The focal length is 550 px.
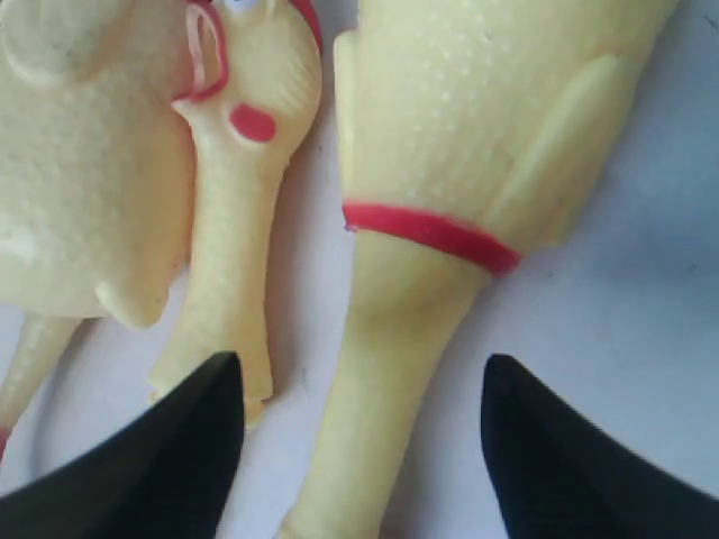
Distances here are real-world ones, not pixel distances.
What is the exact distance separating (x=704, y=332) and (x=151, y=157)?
0.569 ft

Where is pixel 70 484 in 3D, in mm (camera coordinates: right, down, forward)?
(-36, 30, 69)

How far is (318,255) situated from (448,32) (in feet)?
0.326

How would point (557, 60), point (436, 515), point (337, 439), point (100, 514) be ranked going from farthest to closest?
point (436, 515) > point (337, 439) > point (557, 60) > point (100, 514)

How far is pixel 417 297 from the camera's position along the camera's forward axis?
0.149 metres

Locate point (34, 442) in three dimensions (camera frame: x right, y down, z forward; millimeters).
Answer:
(-139, 85, 240)

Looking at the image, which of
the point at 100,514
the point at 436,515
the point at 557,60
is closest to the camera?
the point at 100,514

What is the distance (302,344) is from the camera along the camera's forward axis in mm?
206

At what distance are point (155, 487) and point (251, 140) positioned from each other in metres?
0.132

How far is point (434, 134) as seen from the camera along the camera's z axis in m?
0.140

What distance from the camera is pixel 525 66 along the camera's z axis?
0.132 metres

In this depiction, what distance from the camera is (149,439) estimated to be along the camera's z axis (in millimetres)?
82

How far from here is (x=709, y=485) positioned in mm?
153

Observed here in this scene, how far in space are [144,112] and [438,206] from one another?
98 millimetres

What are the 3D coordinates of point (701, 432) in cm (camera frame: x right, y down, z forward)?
(9.6, 5.3, 15.6)

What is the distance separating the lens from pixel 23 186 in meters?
0.158

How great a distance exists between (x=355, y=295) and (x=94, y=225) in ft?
0.262

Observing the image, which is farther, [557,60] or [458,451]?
[458,451]

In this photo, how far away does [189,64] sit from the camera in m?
0.188

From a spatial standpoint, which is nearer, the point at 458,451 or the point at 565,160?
the point at 565,160

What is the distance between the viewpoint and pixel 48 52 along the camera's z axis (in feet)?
0.521

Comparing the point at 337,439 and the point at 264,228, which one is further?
the point at 264,228

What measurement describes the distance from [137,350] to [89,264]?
73 mm
